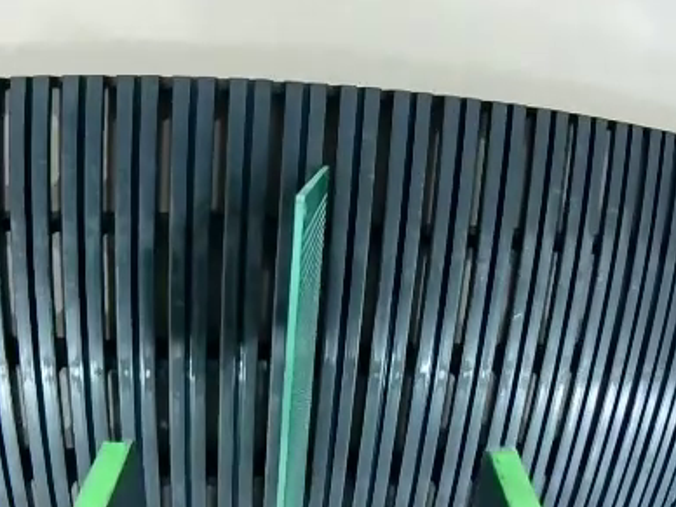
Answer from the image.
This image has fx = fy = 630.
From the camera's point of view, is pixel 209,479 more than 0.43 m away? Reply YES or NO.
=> NO
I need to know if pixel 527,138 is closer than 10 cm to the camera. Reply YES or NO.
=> NO
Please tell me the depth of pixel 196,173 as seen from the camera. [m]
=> approx. 0.173 m
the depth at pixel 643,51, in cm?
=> approx. 21.2 cm
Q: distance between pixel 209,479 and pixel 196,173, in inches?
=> approx. 4.1 in
